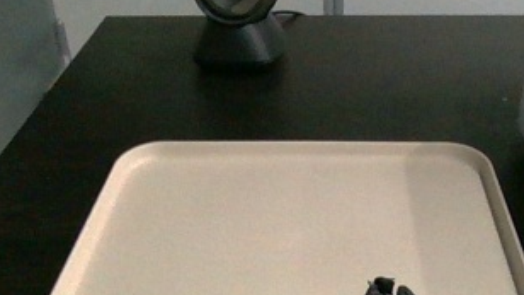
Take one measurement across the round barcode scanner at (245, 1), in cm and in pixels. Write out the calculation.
Real size ≈ 8.0 cm
Opposite edges: (198, 4), (277, 0)
Size in pixels = √((277 − 198)² + (4 − 0)²) = 79 px
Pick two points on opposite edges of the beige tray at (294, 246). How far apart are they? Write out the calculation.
Real size ≈ 29.8 cm
Opposite edges: (76, 245), (520, 249)
Size in pixels = √((520 − 76)² + (249 − 245)²) = 444 px
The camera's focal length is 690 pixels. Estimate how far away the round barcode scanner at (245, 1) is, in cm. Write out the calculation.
Depth = focal length × real size / size in pixels = 690 × 8.0 / 79 = 69.9 cm
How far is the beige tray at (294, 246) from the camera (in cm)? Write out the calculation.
Depth = focal length × real size / size in pixels = 690 × 29.8 / 444 = 46.3 cm
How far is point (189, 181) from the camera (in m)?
0.544
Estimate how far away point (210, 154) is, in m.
0.575
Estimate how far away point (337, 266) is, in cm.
46.0
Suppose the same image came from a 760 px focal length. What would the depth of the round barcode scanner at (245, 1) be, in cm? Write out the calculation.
Depth = focal length × real size / size in pixels = 760 × 8.0 / 79 = 77.0 cm
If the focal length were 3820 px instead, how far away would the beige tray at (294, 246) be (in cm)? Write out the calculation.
Depth = focal length × real size / size in pixels = 3820 × 29.8 / 444 = 256.4 cm
